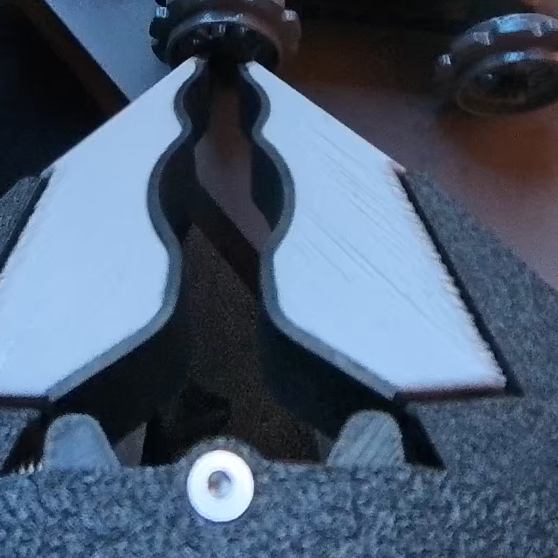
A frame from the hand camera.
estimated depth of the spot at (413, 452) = 7.0cm
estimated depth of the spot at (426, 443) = 6.8cm
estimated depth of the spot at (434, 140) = 17.0cm
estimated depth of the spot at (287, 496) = 5.9cm
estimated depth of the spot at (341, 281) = 8.1cm
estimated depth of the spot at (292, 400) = 8.2cm
